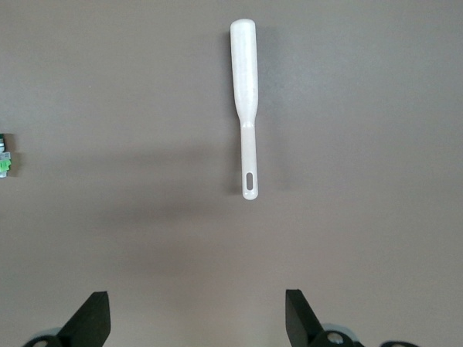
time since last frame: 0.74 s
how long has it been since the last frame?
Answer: 0.74 s
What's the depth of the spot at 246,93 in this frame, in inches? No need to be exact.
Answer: ~19 inches
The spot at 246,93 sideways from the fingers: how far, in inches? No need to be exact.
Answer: Right 2 inches
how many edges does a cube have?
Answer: a cube has 12 edges.
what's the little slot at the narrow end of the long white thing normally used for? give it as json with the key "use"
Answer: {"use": "hanging it up"}
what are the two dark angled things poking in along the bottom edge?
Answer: they're the fingers of the gripper.
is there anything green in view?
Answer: yes, at the left edge
